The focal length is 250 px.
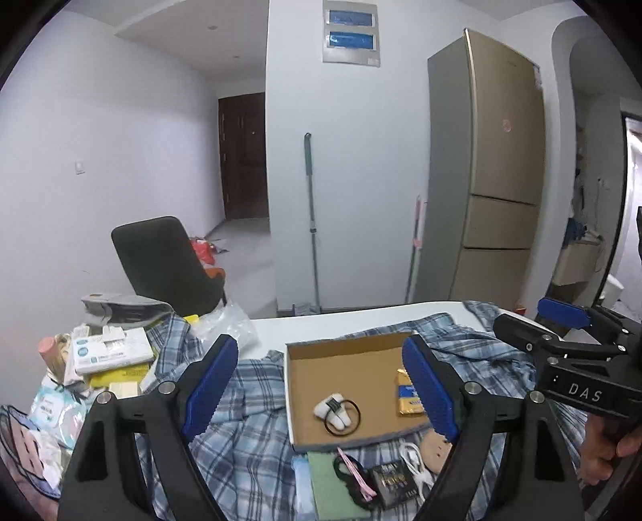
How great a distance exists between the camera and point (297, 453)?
25.3cm

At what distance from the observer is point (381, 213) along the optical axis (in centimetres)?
140.1

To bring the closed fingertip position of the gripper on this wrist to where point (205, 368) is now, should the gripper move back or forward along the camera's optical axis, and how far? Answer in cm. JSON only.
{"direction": "back", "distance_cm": 4.3}

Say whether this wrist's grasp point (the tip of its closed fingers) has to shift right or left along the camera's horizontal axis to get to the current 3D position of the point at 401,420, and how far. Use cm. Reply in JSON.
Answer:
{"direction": "right", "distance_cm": 11.9}

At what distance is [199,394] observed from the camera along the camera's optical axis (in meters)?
0.074

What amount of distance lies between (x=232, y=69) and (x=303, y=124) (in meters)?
2.643

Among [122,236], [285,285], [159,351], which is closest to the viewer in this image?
[159,351]

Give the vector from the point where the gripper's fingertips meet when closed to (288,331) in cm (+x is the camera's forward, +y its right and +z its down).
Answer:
(37.3, -6.7, 9.3)

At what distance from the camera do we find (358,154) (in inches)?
49.32

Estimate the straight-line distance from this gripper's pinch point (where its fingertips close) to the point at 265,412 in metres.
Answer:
0.261

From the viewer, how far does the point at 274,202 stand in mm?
1353

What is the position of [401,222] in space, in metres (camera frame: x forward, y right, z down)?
(1.429, 0.494, -0.293)

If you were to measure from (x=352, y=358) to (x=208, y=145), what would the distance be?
374.4cm

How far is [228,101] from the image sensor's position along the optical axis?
10.145 ft

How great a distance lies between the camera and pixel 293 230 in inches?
56.33

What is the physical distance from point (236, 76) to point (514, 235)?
3995mm

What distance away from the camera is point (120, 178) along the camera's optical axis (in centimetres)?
136.6

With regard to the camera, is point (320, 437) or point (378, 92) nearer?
point (320, 437)

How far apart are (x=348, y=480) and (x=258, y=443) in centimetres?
13.3

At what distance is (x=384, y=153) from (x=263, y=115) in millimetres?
2933

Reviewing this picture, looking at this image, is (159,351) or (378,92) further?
(378,92)

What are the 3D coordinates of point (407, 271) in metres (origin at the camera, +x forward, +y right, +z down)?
(1.574, 0.580, 0.003)

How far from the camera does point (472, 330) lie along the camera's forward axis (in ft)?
1.541

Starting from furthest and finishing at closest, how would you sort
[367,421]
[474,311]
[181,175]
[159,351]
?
[181,175], [474,311], [159,351], [367,421]

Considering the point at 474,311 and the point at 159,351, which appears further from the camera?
the point at 474,311

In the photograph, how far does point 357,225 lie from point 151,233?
1091mm

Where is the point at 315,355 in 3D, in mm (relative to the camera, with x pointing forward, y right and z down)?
(413, -9, 149)
